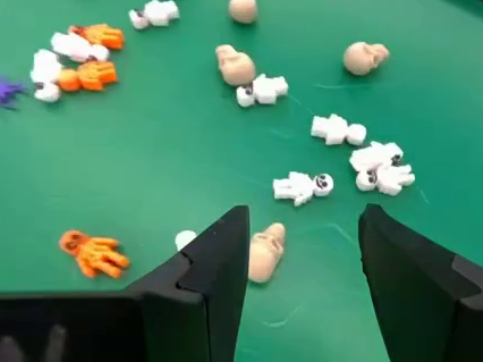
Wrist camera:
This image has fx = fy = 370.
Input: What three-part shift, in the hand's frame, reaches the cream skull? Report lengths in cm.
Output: I'd say 1.2cm to the left, 5.9cm down and 7.0cm forward.
